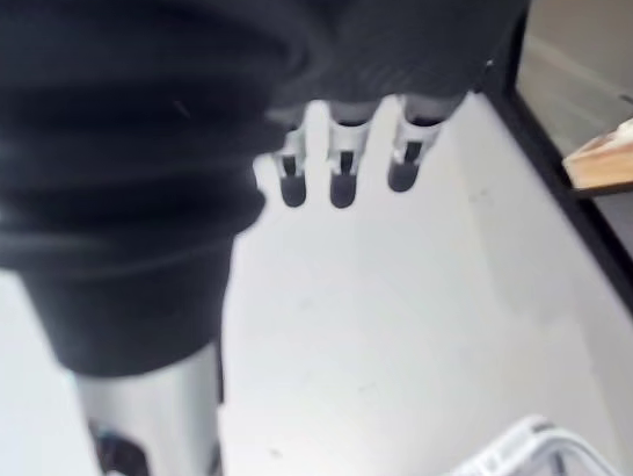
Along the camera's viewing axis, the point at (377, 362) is 53.8 cm out.
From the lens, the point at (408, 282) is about 55.3 cm away.
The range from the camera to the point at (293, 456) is 52.0 cm.
